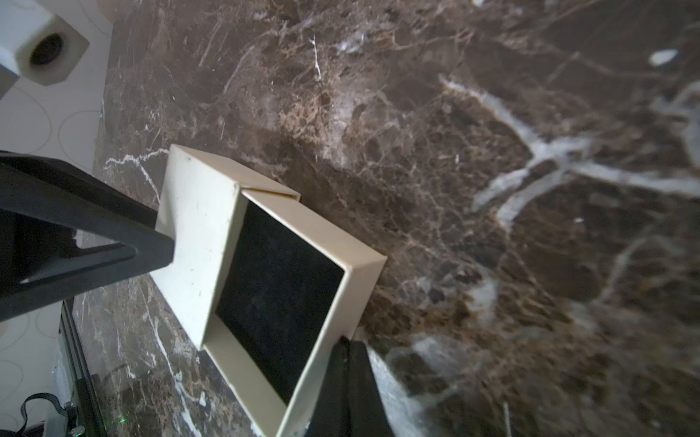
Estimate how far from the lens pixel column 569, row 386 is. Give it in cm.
around 7 cm
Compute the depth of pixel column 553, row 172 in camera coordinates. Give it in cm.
around 8 cm
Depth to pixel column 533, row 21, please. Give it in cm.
around 8 cm
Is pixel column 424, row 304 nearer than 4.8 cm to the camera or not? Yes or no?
no
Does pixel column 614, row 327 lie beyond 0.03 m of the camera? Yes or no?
yes
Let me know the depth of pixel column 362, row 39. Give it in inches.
around 5 in
